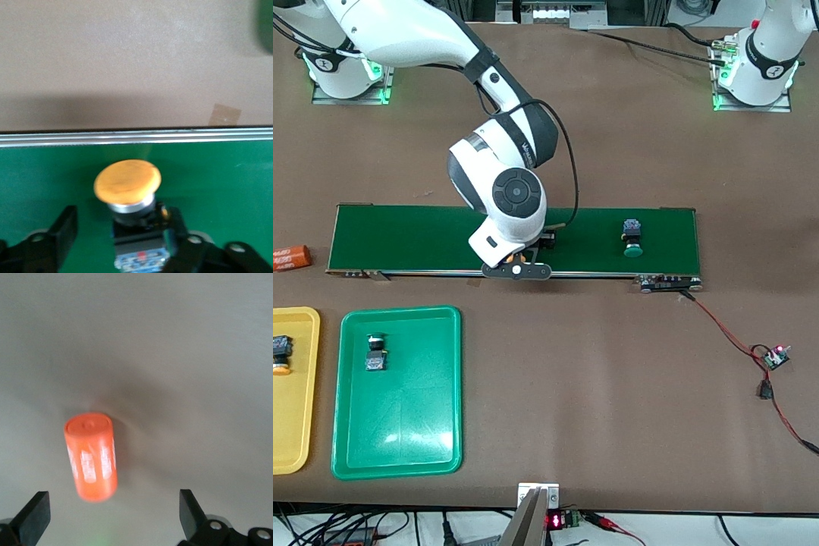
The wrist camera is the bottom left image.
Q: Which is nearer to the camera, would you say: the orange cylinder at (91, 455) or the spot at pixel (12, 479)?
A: the orange cylinder at (91, 455)
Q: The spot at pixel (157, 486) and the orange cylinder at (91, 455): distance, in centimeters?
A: 9.6 centimeters
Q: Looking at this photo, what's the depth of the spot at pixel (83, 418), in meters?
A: 0.219 meters
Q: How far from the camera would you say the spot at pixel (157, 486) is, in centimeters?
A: 25.6 centimeters
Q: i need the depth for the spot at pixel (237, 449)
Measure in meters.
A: 0.210 meters
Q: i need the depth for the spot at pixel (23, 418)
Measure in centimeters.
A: 25.2 centimeters
